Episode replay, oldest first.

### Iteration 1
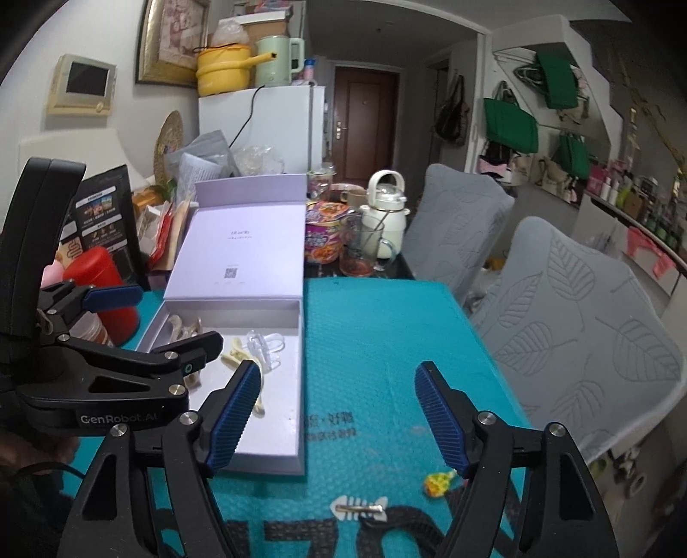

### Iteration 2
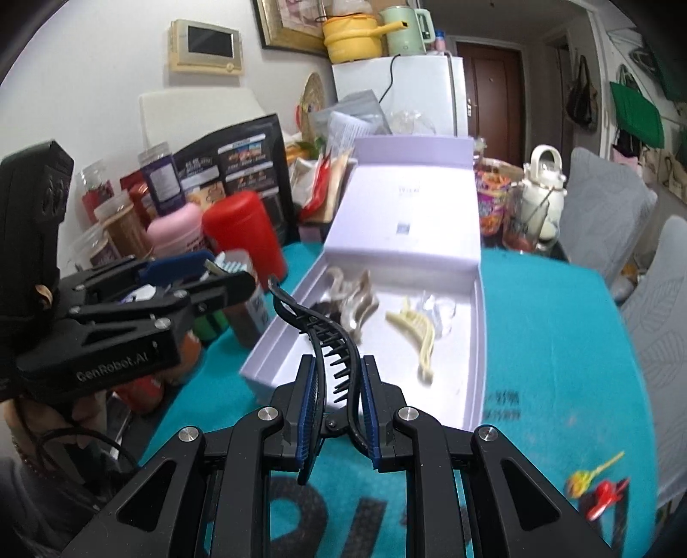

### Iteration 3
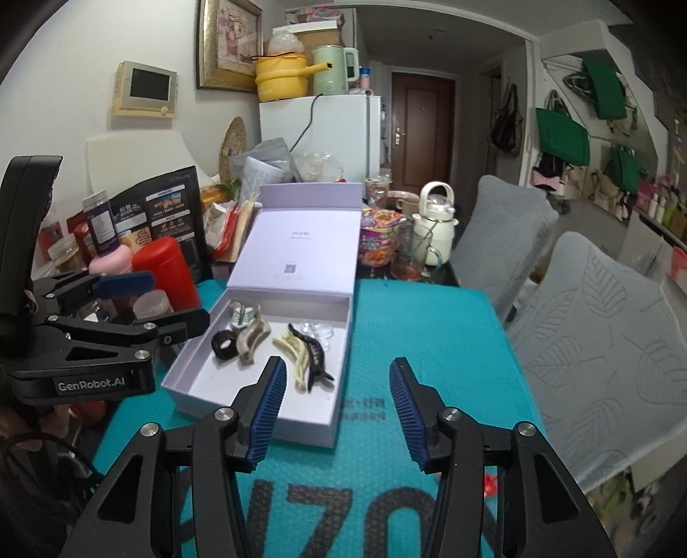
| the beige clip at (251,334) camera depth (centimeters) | 39 |
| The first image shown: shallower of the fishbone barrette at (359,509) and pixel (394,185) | fishbone barrette at (359,509) |
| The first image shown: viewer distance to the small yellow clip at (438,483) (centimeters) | 20 |
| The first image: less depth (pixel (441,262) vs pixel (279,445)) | pixel (279,445) |
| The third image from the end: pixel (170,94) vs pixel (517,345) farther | pixel (170,94) |
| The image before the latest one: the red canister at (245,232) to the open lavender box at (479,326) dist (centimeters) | 33 |
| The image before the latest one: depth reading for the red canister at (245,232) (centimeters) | 36 |
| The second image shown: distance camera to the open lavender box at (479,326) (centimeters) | 25 |
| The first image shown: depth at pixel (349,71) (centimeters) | 271 |
